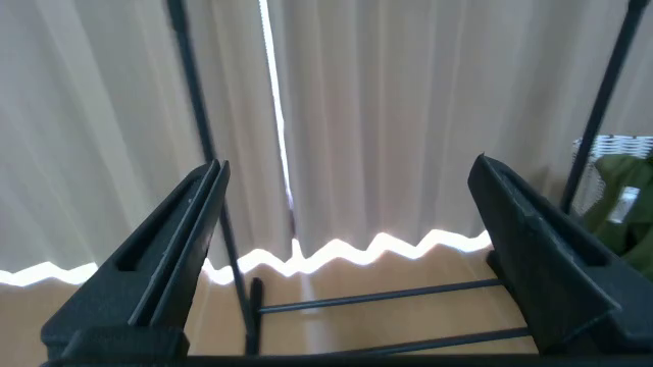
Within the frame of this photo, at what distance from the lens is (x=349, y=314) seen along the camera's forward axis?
953 millimetres

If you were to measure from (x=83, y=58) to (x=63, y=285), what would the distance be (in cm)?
82.1

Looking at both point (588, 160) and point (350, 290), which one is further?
point (350, 290)

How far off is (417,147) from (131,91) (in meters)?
0.779

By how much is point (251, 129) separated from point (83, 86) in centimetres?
42.5

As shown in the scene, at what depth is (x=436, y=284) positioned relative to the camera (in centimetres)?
102.2

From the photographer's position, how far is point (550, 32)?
812mm

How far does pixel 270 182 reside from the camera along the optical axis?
98.2 cm

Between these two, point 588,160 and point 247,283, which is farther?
point 247,283

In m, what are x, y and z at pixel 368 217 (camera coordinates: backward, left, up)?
(-1.083, -0.152, -0.111)

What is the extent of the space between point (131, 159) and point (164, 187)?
118 mm

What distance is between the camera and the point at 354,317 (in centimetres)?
94.3

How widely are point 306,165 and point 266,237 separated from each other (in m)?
0.310

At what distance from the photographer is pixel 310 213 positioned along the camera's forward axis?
104.8 cm

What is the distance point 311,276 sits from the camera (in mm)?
1076

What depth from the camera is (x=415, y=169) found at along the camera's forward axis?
1000 millimetres

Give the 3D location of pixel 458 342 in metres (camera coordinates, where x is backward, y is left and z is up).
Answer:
(-0.849, -0.353, -0.410)

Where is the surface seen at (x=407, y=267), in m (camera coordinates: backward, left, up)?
(-1.086, -0.281, -0.276)

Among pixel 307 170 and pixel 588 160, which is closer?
pixel 588 160

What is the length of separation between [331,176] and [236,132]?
12.00 inches

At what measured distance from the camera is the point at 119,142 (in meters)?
0.906
